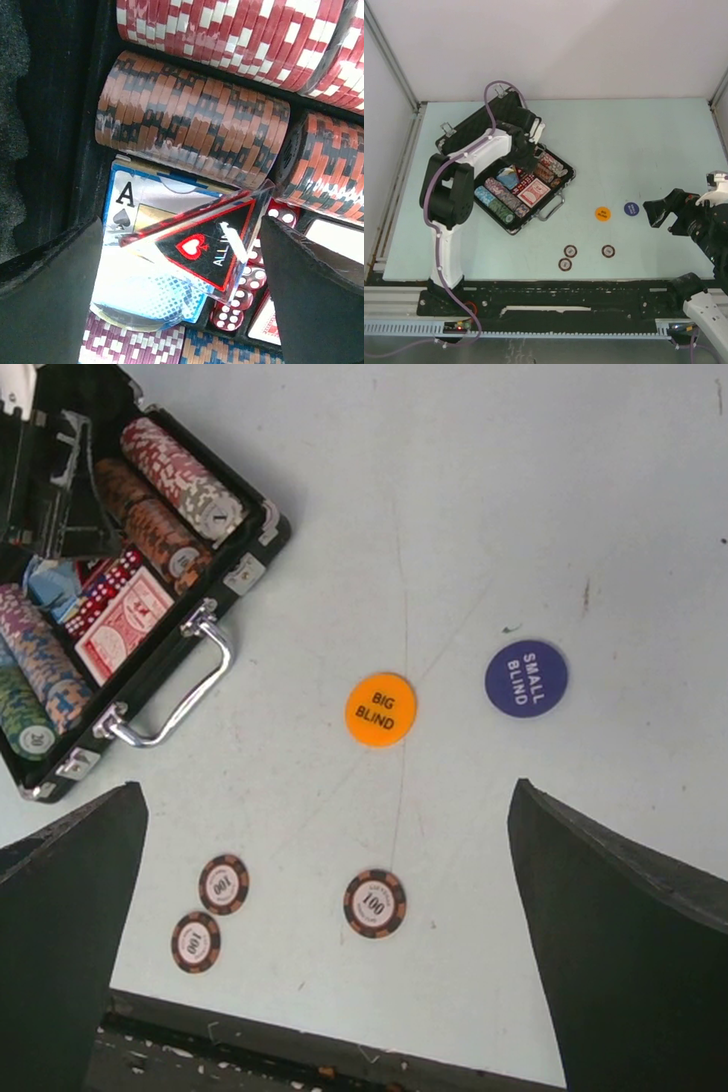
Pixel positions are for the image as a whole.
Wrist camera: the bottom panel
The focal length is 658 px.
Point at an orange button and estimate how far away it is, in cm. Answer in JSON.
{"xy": [380, 709], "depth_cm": 42.7}
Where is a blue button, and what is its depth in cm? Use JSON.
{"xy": [526, 679], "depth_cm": 38.8}
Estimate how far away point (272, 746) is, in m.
0.459
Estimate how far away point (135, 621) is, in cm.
51.7
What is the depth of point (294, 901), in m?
0.421
